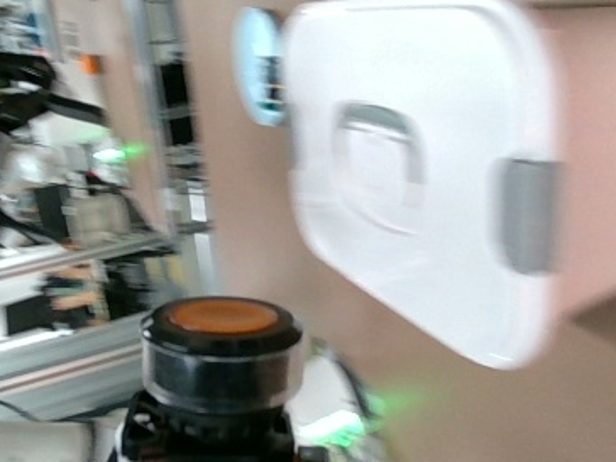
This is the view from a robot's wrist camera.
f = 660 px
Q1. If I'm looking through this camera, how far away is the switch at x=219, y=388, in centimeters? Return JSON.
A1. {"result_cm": 12.9}

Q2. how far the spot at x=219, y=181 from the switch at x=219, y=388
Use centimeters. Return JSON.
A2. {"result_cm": 135.8}

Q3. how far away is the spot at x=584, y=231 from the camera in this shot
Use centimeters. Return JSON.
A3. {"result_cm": 39.4}

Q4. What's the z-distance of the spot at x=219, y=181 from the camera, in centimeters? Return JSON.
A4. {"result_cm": 146.7}

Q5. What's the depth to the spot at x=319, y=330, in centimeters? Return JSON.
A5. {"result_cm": 111.3}

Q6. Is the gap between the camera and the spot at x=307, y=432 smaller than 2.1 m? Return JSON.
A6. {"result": true}

